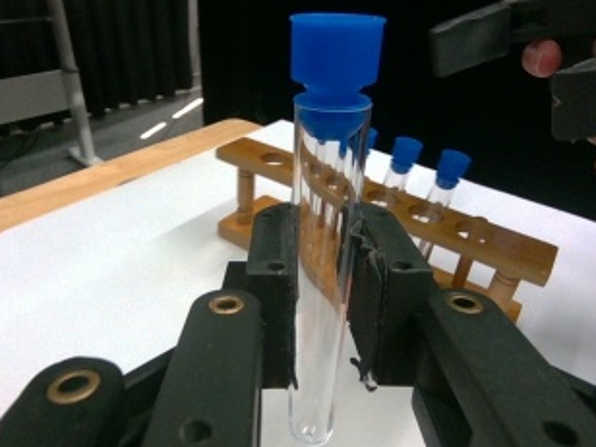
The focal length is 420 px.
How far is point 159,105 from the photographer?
95.38 inches

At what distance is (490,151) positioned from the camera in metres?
0.937

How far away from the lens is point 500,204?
1.520 feet

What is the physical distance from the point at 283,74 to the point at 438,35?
1166 millimetres

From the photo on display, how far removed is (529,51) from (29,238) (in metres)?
0.386

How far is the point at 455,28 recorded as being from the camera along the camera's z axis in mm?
211

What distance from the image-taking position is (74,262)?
1.084ft

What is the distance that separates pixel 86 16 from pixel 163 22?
0.450 m

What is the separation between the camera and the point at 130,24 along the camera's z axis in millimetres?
2128

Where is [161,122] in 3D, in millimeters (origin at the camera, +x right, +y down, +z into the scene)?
(-731, -538, 2219)

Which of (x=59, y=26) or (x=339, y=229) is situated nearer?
(x=339, y=229)

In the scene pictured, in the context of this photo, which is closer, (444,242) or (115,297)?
(444,242)

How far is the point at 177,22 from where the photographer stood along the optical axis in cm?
235.9

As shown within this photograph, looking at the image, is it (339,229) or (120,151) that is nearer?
(339,229)

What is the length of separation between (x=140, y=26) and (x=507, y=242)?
239.8 cm

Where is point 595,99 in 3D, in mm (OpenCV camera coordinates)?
(93, -39, 135)

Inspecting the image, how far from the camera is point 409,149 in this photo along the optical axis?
260 millimetres

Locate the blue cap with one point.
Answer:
[337,53]
